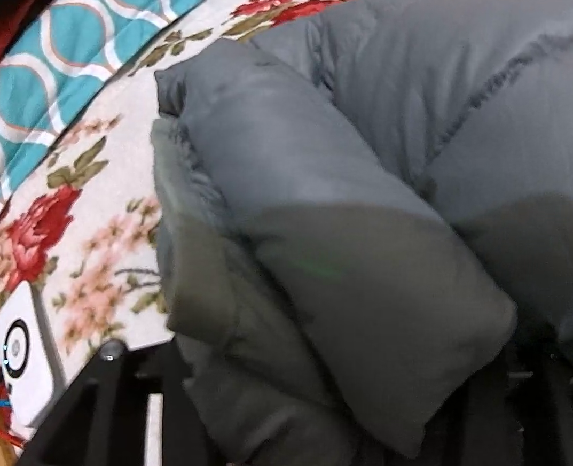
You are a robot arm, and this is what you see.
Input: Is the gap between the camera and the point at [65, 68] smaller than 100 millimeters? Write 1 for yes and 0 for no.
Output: 0
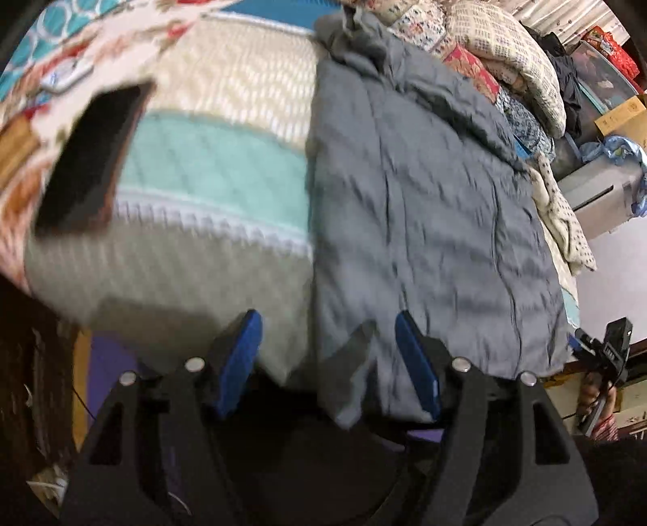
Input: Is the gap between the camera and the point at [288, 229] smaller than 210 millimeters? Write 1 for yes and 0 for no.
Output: 1
